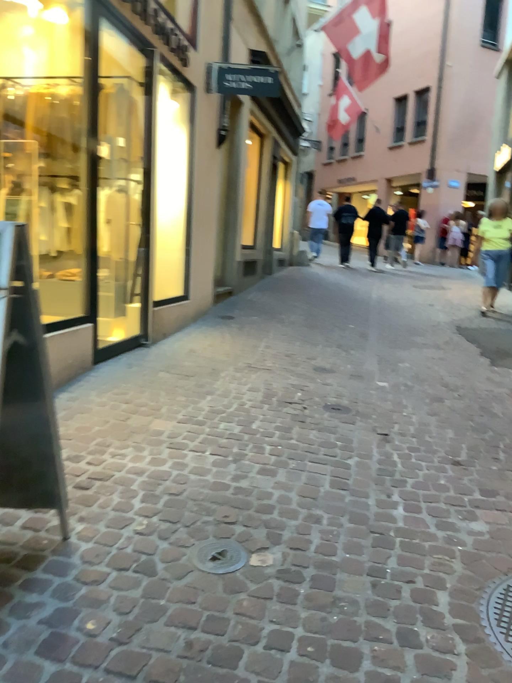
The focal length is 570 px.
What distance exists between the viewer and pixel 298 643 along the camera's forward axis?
5.54 ft

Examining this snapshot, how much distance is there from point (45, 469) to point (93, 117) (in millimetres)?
2751

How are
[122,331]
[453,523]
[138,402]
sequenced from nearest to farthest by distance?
[453,523], [138,402], [122,331]

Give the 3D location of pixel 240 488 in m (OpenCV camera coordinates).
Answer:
(-0.07, 0.69, 2.57)

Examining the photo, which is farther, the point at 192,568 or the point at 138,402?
the point at 138,402

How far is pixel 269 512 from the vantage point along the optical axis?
238 cm

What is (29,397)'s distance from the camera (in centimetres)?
186

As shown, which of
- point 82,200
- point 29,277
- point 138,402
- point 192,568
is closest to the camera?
point 29,277

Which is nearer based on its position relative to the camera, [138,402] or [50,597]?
[50,597]

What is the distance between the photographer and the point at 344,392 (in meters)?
4.03

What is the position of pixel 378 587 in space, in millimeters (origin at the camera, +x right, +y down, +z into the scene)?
(421, 860, 1940)

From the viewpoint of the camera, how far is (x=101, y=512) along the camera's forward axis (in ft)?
7.52

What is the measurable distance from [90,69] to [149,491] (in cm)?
285

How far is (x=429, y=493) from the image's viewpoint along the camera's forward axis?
2.60 meters

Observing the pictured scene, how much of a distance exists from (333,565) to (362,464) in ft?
2.96

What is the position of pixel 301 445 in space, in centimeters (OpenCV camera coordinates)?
(25, 60, 308)

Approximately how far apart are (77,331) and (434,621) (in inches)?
111

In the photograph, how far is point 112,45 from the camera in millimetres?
4250

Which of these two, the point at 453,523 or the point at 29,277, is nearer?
the point at 29,277

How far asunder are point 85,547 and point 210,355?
2723 mm

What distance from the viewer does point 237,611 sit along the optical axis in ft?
5.90

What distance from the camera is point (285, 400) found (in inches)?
148

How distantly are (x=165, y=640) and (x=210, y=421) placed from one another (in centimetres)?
169
